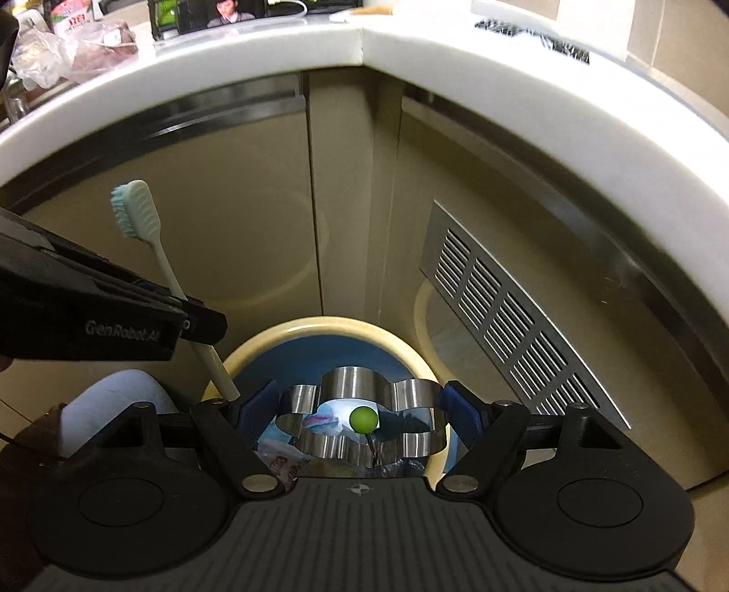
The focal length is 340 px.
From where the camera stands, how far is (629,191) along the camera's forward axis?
9.6 centimetres

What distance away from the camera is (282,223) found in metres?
0.347

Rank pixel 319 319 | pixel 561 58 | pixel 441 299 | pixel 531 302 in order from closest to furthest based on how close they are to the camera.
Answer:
pixel 561 58, pixel 531 302, pixel 441 299, pixel 319 319

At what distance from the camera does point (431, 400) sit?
12.2 cm

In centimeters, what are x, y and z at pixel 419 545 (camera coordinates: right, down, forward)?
(0.8, 3.5, 4.0)

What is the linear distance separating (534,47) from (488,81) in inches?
1.32

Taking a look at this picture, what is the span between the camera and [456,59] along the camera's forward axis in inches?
5.88

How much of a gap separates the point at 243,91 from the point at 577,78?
22.7 cm

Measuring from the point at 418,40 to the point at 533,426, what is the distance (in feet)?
0.715

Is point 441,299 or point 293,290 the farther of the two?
point 293,290

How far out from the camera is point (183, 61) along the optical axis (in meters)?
0.160

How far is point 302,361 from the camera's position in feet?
1.362

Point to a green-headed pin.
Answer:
(362, 420)

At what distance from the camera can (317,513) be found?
0.154 ft

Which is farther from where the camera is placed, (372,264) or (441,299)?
(372,264)

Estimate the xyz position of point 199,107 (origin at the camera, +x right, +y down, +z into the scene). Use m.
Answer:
(-0.123, -0.148, 0.202)

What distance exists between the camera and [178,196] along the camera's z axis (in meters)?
0.253

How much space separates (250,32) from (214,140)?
0.308ft
